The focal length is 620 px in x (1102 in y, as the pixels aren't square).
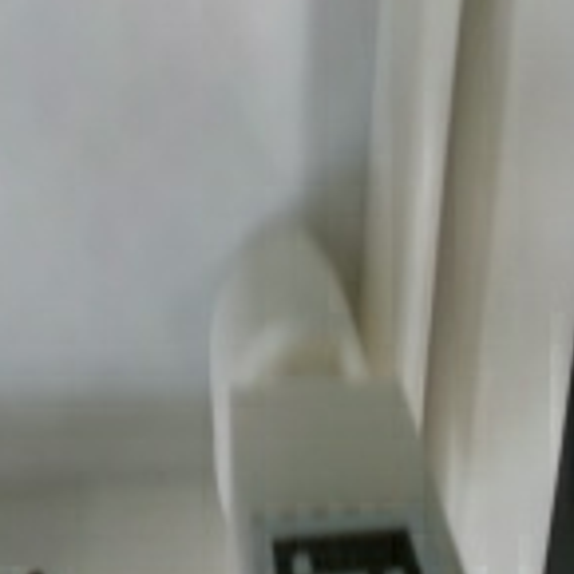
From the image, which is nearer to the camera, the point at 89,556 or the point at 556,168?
the point at 556,168

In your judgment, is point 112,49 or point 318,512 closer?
point 318,512

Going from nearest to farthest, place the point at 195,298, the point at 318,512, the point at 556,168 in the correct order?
the point at 318,512 → the point at 556,168 → the point at 195,298

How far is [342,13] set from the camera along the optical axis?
5.24 inches

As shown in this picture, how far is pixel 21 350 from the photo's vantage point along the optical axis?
141 mm

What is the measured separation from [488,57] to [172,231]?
0.069 meters

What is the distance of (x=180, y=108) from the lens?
13.3cm

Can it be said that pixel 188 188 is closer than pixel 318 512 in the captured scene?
No

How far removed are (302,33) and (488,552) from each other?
7.7cm

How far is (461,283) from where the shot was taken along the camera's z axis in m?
0.131

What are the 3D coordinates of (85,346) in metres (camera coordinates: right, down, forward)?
(-0.047, 0.008, 0.143)

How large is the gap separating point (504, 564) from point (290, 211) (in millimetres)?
67

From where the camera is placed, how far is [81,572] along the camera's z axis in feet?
0.482

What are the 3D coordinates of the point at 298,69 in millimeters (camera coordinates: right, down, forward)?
(3, -26, 134)

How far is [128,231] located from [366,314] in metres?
0.056

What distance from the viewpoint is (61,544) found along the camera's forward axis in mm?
148

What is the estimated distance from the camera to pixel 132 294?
0.142 meters

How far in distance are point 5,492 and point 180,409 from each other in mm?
43

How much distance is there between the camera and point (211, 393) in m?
0.150

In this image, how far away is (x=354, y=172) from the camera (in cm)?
14.2

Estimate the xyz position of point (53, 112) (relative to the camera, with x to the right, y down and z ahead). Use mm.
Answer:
(-48, -20, 129)

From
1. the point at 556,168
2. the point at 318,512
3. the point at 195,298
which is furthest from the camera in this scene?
the point at 195,298
